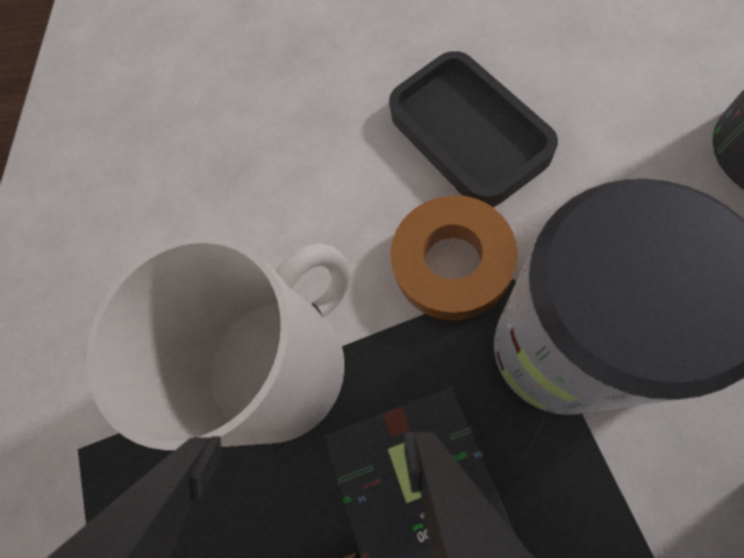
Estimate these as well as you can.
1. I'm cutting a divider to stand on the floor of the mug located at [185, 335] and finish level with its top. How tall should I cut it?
0.093 m
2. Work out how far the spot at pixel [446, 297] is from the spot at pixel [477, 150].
0.100 m
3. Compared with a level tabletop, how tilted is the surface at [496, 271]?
0 degrees
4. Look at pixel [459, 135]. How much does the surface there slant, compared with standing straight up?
90 degrees
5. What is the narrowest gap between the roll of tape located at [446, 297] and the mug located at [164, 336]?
0.026 m
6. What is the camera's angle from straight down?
20 degrees
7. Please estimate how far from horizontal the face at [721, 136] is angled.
90 degrees
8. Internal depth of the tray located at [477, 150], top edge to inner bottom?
0.009 m
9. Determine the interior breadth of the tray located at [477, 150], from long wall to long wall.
0.050 m
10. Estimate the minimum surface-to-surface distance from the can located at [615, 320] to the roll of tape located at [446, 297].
0.006 m
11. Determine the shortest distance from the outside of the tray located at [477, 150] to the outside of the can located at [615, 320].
0.056 m
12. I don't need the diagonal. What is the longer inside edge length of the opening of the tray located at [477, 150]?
0.089 m
